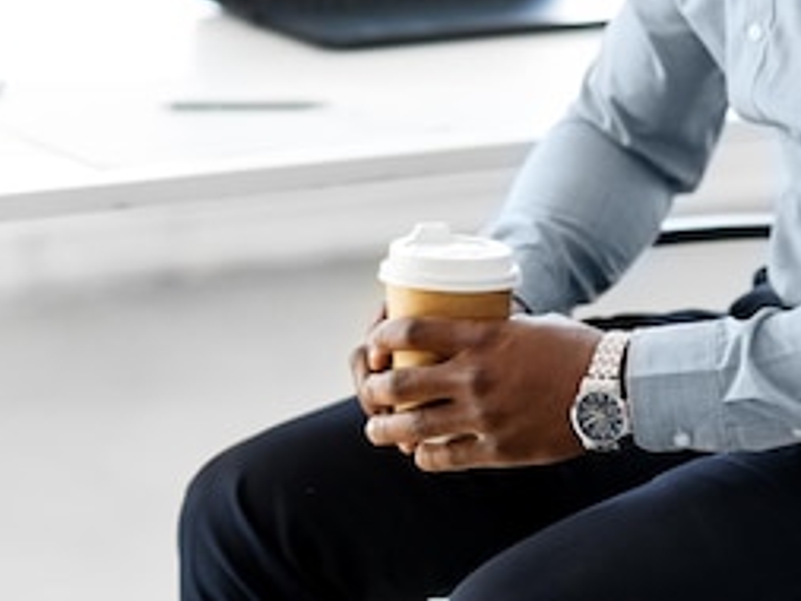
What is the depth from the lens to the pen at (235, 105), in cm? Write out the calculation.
Opposite edges: (164, 106), (324, 105)
True span parallel to the image plane ≈ 13.2 cm
Span in pixels = √((324 − 164)² + (106 − 105)²) = 160 px
Focal length ≈ 3170 px
Depth = focal length × true span ÷ span in pixels = 3170 × 13.2 ÷ 160 = 261.5 cm
